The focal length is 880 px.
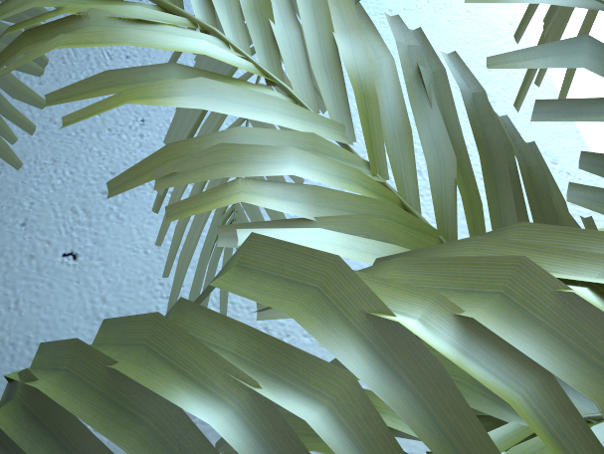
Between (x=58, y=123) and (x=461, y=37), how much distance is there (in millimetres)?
616

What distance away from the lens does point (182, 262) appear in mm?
769

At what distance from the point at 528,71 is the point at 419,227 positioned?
0.16 m

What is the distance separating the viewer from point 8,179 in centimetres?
103

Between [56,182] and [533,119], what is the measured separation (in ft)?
2.66

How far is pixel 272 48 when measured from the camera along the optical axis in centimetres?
35

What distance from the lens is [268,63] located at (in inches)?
13.8

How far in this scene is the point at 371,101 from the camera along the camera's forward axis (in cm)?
34

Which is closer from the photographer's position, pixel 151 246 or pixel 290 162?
pixel 290 162

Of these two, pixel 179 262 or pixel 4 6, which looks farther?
pixel 179 262

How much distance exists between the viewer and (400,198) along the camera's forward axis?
345 mm

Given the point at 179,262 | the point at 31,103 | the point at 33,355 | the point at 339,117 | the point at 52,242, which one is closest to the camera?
the point at 339,117

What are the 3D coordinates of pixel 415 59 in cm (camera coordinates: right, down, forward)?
(5, -7, 36)

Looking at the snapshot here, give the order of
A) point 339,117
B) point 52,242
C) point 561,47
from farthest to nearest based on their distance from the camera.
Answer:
point 52,242 → point 339,117 → point 561,47

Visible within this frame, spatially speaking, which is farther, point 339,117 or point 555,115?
point 339,117

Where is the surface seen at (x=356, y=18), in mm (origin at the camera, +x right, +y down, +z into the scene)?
(22, -84, 352)

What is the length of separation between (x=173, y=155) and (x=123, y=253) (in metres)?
0.68

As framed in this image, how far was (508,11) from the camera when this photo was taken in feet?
4.61

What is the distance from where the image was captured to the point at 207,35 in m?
0.35

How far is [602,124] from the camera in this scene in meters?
1.25

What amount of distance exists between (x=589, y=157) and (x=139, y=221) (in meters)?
0.76

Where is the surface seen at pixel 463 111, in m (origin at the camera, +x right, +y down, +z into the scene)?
(0.23, -0.16, 1.23)

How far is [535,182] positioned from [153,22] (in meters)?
0.17
